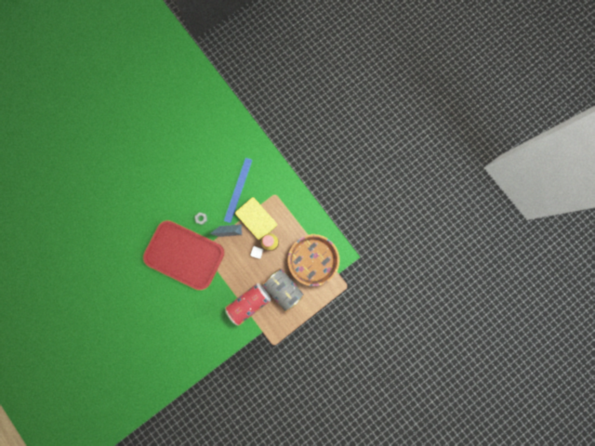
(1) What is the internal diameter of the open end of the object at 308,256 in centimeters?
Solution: 13.8 cm
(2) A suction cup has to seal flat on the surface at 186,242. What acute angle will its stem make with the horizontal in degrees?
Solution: 90 deg
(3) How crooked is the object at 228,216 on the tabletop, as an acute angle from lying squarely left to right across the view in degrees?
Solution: 72 deg
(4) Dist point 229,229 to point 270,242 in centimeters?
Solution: 12.9 cm
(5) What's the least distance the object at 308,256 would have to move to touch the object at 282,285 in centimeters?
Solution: 1.7 cm
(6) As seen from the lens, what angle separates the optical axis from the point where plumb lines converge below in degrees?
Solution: 6 deg
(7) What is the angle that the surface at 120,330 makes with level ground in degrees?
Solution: 0 deg
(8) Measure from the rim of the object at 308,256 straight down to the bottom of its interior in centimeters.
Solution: 6.8 cm
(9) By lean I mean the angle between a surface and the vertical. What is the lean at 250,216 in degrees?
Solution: 90 deg
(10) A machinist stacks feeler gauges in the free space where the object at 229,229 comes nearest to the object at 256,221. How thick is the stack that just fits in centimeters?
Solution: 0.9 cm
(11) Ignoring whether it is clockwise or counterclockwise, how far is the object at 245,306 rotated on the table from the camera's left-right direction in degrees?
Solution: 37 deg
